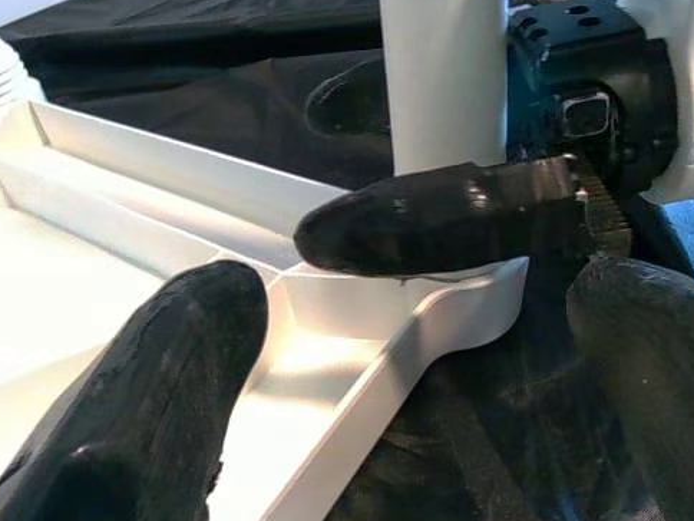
Query: what depth is the spot at <211, 467> at
A. 16.7 cm B. 4.0 cm C. 8.2 cm D. 34.0 cm
Result: C.
Query: Is the spot at <19, 181> in front of the spot at <417, 211>, as seen from the camera?
A. Yes B. No
Result: B.
Query: If I'm looking through this camera, how far away is the spot at <496, 218>?
A. 13.3 cm B. 58.2 cm C. 27.9 cm D. 6.4 cm
Result: A.
Query: What's the camera's distance to the spot at <76, 395>?
A. 10.7 cm B. 6.5 cm
Result: B.
Query: In this photo, does the spot at <410, 25> lie less than 20 cm from the point the shot was taken from?
A. Yes B. No
Result: A.
Query: Checking: how far is the spot at <179, 327> from my camera right now?
A. 14.6 cm B. 54.1 cm C. 28.1 cm D. 7.6 cm
Result: D.
Query: how far is it the spot at <496, 218> to the spot at <417, 211>
[centimeters]
Result: 1.8 cm
Query: Now find how far the spot at <179, 327> is from the spot at <410, 25>.
A. 7.8 cm B. 11.3 cm
Result: B.
